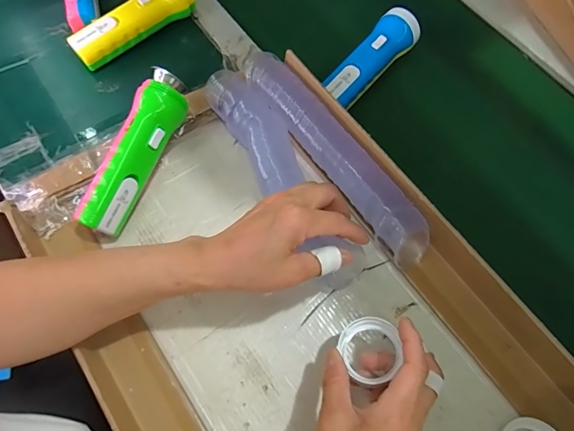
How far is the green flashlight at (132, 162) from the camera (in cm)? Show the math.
Endpoints: (174, 74), (94, 231)
True span ≈ 17.7 cm
Apparent span = sqrt((174 - 94)^2 + (231 - 74)^2) = 176 px
Focal length ≈ 400 px
Depth = focal length * true span / apparent span = 400 * 17.7 / 176 = 40.2 cm
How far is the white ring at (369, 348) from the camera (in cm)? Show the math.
Endpoints: (369, 316), (369, 388)
True span ≈ 5.9 cm
Apparent span = 388 - 316 = 72 px
Depth = focal length * true span / apparent span = 400 * 5.9 / 72 = 32.8 cm
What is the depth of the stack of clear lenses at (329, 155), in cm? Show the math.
Endpoints: (255, 52), (422, 256)
True span ≈ 28.2 cm
Apparent span = sqrt((422 - 255)^2 + (256 - 52)^2) = 264 px
Depth = focal length * true span / apparent span = 400 * 28.2 / 264 = 42.7 cm
